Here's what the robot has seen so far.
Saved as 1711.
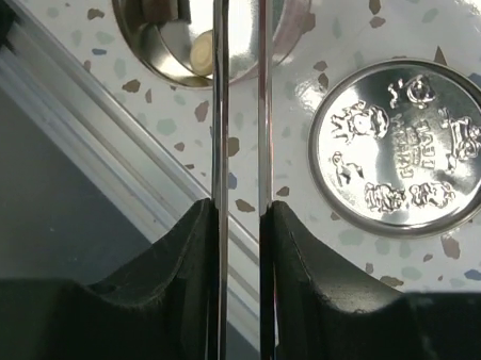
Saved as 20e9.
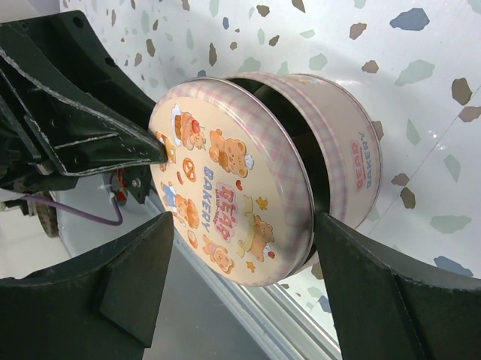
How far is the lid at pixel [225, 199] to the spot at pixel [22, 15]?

0.192 m.

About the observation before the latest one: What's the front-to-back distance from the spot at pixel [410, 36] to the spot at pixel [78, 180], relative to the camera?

0.153 m.

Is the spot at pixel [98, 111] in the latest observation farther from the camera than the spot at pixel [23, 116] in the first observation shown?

No.

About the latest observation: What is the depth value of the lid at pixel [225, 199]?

0.162 m.

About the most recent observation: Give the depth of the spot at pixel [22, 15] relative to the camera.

0.201 m.

